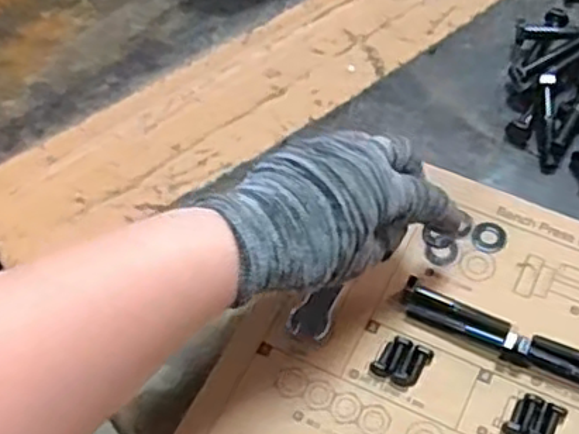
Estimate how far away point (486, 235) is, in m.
0.46
